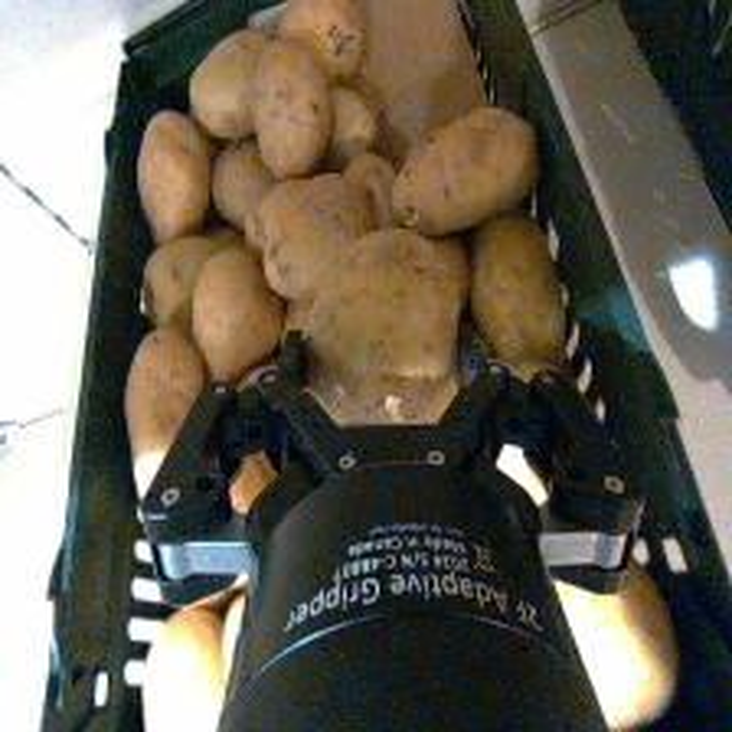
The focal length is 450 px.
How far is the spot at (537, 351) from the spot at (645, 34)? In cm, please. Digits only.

33.9

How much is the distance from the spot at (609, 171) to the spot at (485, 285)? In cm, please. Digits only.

22.9

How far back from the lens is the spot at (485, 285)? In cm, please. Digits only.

31.0

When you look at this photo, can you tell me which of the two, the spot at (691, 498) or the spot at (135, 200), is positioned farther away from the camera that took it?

spot at (135, 200)

